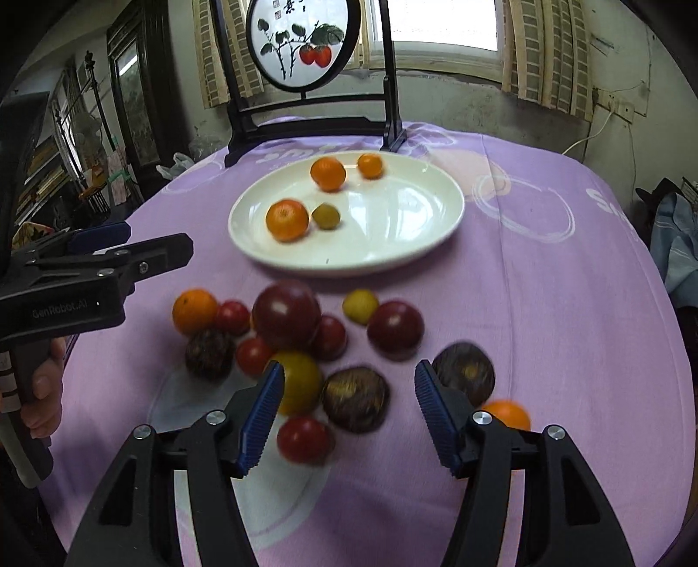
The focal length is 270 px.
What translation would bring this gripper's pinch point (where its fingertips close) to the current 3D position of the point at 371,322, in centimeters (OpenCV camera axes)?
(1.2, -2.0, 4.7)

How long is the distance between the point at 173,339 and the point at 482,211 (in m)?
0.35

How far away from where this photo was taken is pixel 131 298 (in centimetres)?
25.2

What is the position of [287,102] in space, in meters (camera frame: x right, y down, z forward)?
(-0.122, -0.379, 0.413)

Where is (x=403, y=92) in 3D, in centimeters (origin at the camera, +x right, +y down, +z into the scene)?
(20.5, -78.9, 79.9)

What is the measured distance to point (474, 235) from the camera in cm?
25.4

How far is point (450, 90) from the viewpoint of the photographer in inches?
28.62

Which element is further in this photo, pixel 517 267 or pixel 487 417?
pixel 517 267

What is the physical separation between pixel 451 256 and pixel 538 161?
34.3 cm

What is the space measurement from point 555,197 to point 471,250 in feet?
0.66

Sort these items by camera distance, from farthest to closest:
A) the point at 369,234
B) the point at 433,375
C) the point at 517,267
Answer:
the point at 369,234 > the point at 517,267 > the point at 433,375

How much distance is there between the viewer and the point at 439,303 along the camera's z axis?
208 millimetres

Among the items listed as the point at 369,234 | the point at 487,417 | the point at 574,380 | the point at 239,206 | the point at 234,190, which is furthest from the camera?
the point at 234,190

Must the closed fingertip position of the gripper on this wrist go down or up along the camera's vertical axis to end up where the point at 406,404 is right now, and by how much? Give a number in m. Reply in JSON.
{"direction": "down", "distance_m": 0.032}

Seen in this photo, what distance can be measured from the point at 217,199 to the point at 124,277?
35.7 centimetres

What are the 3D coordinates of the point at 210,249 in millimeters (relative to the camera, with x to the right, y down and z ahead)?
(-167, -57, 288)

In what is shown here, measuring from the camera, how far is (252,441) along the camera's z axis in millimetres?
72

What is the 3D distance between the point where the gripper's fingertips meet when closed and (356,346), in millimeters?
63

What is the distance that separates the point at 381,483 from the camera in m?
0.13

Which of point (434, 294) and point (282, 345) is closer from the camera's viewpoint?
point (282, 345)

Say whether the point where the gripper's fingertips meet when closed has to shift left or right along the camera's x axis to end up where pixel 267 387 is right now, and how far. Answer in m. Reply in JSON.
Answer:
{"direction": "left", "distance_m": 0.033}

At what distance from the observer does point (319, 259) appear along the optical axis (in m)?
0.24

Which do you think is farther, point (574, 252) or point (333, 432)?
point (574, 252)

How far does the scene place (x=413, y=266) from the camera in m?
0.24

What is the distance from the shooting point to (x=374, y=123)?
404mm

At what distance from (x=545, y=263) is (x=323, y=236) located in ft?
0.75

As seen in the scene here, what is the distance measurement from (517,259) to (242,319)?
9.93 inches
